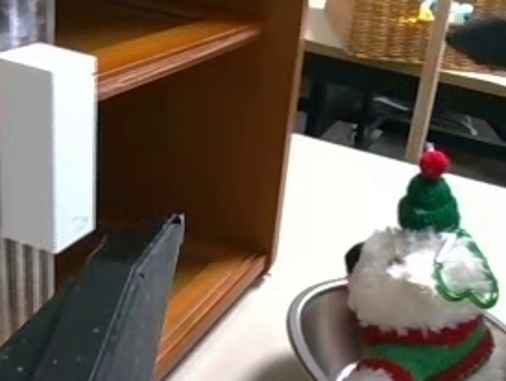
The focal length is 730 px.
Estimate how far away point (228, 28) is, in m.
0.36
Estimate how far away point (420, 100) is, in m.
0.97
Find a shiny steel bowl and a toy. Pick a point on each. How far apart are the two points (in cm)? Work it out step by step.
Shiny steel bowl: at (324, 328), depth ≈ 39.2 cm
Toy: at (429, 378), depth ≈ 36.1 cm
Offset across the image ≈ 5.6 cm
Depth offset = 39.2 - 36.1 = 3.1 cm
Straight-line distance = √(offset across the image² + depth offset²) = √(5.6² + 3.1²) = 6.4 cm
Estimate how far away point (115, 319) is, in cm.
7.9
